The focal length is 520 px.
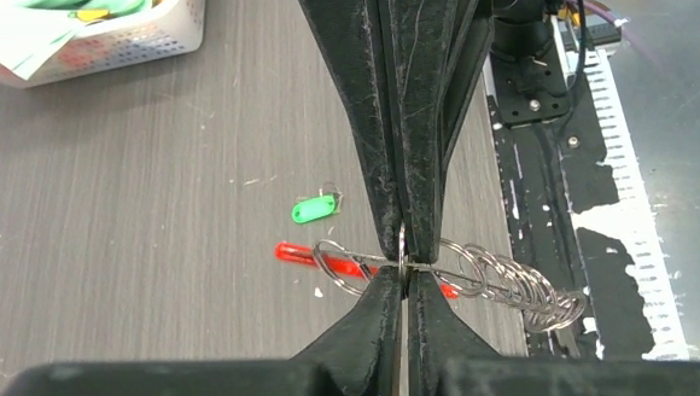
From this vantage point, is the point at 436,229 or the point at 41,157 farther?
the point at 41,157

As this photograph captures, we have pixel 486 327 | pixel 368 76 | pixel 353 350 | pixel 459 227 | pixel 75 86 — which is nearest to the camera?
pixel 353 350

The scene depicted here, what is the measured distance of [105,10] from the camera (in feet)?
2.124

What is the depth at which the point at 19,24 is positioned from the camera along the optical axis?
60.6 cm

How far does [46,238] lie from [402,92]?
65.0 centimetres

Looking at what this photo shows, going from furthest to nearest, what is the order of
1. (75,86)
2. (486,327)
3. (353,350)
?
(75,86) → (486,327) → (353,350)

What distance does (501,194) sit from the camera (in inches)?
19.56

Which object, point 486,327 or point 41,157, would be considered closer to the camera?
point 486,327

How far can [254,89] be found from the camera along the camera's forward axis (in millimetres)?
641

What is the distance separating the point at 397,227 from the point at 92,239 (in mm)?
584

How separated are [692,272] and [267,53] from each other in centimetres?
52.0

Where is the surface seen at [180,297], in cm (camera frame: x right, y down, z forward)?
(-17.5, 10.5, 56.3)

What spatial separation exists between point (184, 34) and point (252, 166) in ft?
0.621

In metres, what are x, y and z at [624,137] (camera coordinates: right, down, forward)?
(0.265, -0.059, 0.478)

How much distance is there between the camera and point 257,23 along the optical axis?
68.0cm

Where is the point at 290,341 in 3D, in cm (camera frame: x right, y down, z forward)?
(-5.6, 13.8, 50.6)

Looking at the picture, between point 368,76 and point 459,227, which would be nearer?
point 368,76

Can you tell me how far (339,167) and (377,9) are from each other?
45.2 centimetres

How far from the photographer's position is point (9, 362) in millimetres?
598

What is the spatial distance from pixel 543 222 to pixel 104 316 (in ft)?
1.533

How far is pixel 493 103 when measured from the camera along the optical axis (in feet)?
1.761

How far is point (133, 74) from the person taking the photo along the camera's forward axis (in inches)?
27.96

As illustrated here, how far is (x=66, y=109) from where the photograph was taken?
722 millimetres
